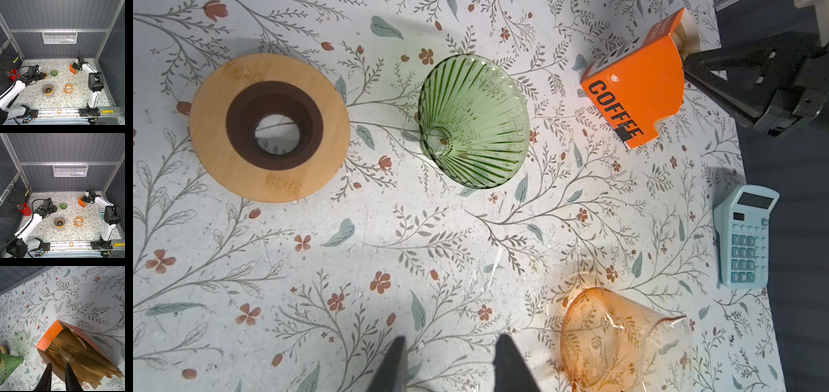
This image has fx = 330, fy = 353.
[request] Check whether the green dripper at (472, 120) sits less than 34 centimetres away from the jaw tips.
[reply] Yep.
